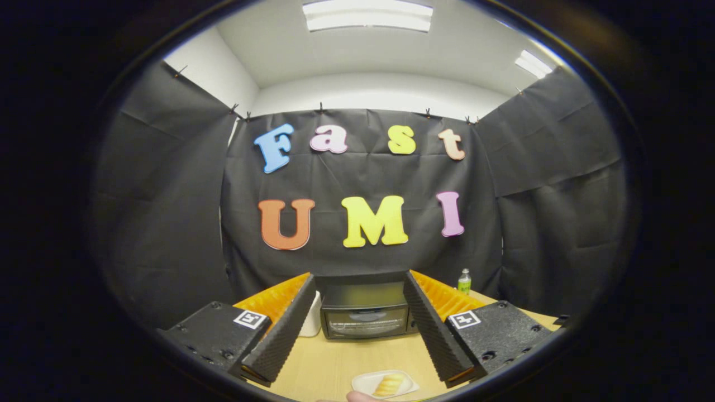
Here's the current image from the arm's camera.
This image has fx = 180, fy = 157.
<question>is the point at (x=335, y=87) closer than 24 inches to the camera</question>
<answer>no</answer>
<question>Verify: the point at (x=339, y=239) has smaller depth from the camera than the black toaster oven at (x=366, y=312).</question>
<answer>no</answer>
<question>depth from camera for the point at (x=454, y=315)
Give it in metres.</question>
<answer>The camera is 0.065 metres from the point at (x=454, y=315).</answer>
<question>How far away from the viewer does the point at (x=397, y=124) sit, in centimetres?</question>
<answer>113.6 centimetres.</answer>
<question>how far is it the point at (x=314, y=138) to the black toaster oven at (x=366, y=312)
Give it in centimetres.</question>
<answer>The distance is about 105.6 centimetres.</answer>
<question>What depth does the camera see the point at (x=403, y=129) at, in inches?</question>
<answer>Its depth is about 44.1 inches.</answer>
